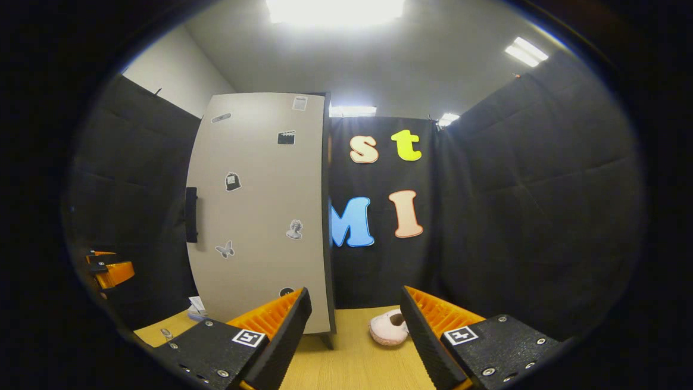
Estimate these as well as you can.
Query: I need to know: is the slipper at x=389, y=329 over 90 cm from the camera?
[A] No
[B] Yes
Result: A
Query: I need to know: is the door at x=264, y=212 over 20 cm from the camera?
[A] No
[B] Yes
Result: B
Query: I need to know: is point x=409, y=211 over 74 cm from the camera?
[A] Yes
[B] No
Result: A
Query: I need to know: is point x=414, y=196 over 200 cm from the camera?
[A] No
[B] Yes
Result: A
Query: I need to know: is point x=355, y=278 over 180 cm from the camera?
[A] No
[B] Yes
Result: A
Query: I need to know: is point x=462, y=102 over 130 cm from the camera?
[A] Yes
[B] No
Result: A
